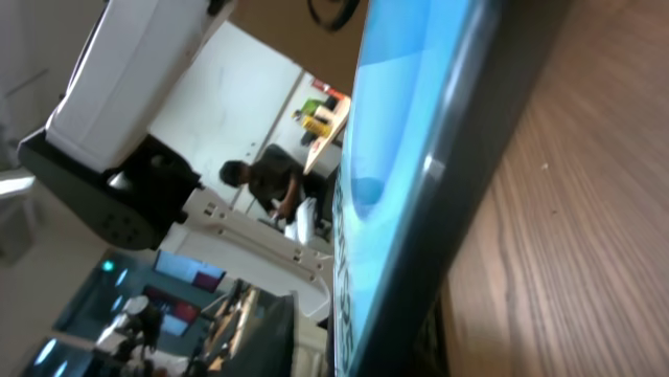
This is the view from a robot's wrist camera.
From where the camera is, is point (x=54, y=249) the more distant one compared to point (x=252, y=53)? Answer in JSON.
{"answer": true}
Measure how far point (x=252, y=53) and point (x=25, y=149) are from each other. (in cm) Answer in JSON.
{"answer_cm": 269.6}
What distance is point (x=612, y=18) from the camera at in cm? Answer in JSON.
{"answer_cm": 41.6}
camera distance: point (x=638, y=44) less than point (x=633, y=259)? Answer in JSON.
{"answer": false}
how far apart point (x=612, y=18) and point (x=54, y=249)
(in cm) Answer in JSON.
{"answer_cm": 470.4}
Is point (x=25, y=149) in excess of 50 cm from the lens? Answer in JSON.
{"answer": false}
